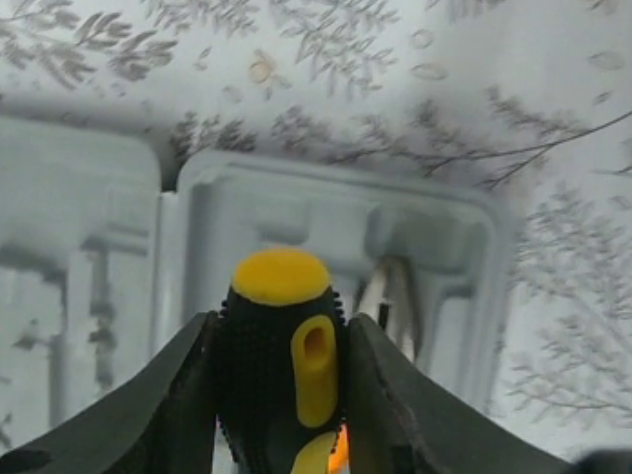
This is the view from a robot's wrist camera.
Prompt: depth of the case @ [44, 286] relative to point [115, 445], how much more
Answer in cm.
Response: 22.6

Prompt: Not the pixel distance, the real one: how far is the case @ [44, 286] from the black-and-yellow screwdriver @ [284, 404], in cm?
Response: 20.8

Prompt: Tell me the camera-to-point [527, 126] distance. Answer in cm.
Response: 23.5

